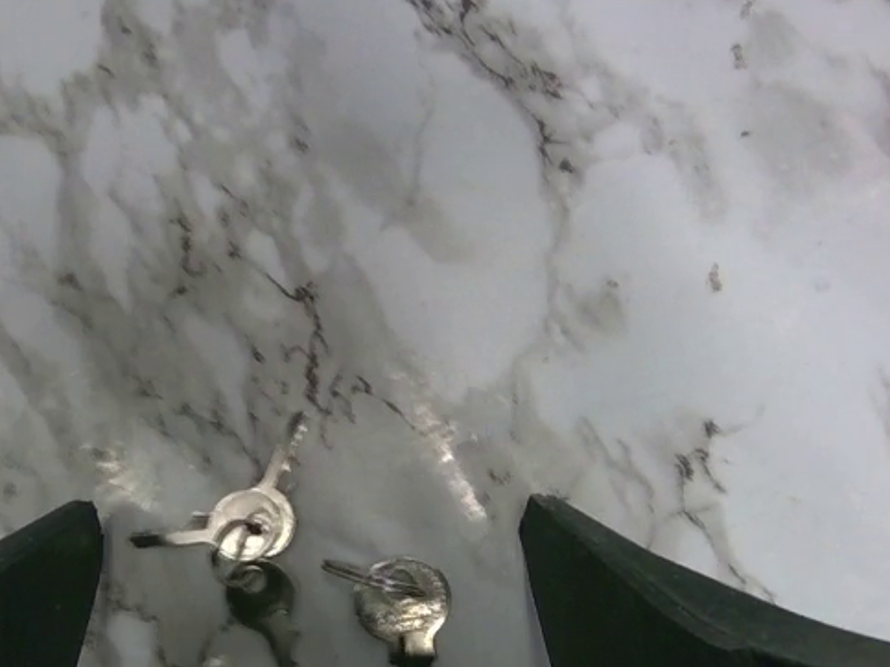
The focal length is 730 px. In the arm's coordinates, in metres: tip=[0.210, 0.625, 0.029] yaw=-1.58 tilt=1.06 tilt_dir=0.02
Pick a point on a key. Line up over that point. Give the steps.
Key: at (258, 599)
Going straight down, the gripper lands at: (314, 518)
Gap right in the picture ≈ -0.012 m
Gap up in the picture ≈ -0.017 m
Picture right, in the arm's axes = (cos(yaw), sin(yaw)) = (cos(-1.58), sin(-1.58)) = (-0.009, -1.000)
Picture up, in the arm's axes = (-sin(yaw), cos(yaw)) = (1.000, -0.009)
Move = gap right × picture right + gap up × picture up = -0.012 × (-0.009, -1.000) + (-0.017) × (1.000, -0.009) = (-0.017, 0.012) m
Goal = tip + move = (0.210, 0.625) + (-0.017, 0.012) = (0.193, 0.637) m
Distance to move = √((-0.017)² + 0.012²) = 0.021 m
Already lined up (within 0.02 m)? 0.021 ≥ 0.02, so no
